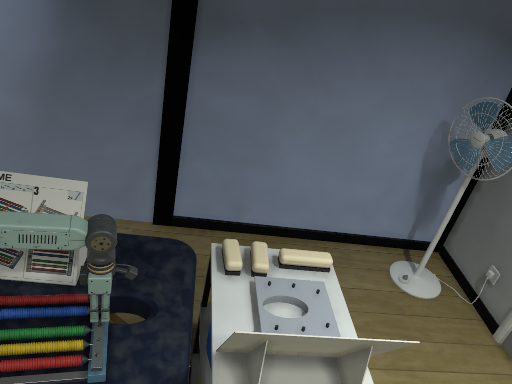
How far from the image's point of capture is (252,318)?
4.241 ft

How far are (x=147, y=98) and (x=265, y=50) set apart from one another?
0.662 meters

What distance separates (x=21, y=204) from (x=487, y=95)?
238.9 cm

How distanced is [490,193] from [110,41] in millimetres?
2300

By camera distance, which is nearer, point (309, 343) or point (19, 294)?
point (309, 343)

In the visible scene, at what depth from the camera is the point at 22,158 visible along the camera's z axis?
2.417 metres

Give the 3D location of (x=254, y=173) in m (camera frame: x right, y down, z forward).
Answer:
(-0.009, -0.110, 2.605)

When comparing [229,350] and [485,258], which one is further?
[485,258]

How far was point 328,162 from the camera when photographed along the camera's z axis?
2610mm

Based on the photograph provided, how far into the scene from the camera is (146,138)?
2419 mm

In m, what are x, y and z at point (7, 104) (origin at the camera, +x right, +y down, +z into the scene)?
(-1.275, -0.449, 2.247)

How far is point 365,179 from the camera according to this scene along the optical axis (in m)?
2.701

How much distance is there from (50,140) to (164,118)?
637 millimetres

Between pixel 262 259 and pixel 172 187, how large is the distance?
1.273 metres

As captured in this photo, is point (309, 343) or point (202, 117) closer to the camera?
point (309, 343)

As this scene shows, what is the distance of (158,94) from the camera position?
2.290 metres

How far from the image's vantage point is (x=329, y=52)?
88.61 inches

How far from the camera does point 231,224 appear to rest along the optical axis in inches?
109.01

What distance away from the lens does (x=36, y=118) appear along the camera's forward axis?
7.548 ft

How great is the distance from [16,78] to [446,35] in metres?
2.189

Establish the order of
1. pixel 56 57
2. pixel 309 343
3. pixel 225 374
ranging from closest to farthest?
pixel 309 343, pixel 225 374, pixel 56 57

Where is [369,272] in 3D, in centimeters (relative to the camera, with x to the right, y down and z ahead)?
(70.8, 50.2, 273.2)

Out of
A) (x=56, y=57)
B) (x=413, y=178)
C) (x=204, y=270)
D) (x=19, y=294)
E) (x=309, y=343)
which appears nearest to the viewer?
(x=309, y=343)
